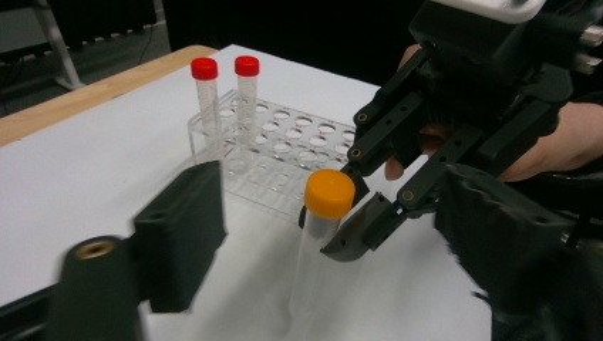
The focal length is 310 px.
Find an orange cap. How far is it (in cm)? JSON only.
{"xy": [329, 185], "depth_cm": 13.0}
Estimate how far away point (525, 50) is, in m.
0.12
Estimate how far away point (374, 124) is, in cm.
17.3
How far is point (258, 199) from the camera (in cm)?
30.4
